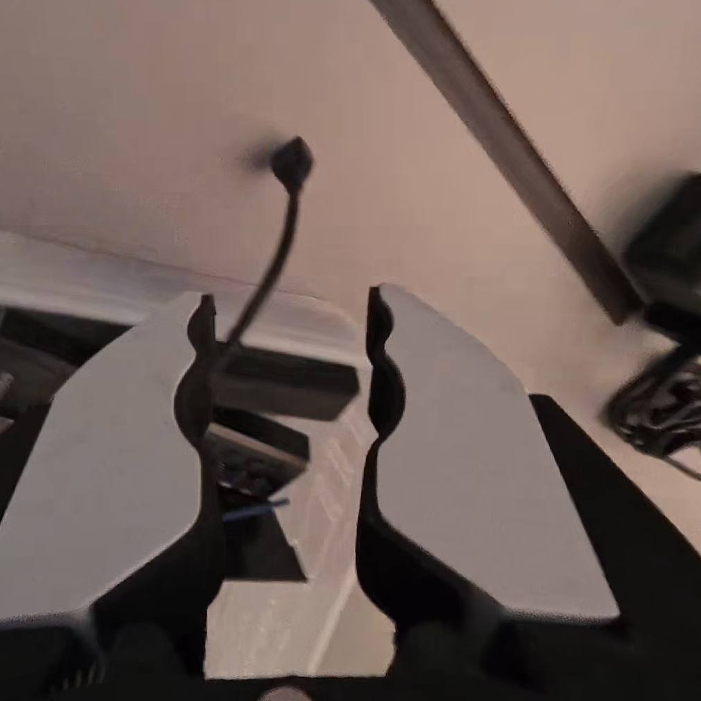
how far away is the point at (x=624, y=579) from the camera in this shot 2.8 inches
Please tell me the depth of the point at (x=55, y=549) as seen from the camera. 2.6 inches
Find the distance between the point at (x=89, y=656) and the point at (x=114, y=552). 0.4 inches
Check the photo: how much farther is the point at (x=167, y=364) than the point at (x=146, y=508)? 1.0 inches
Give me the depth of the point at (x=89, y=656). 2.5 inches
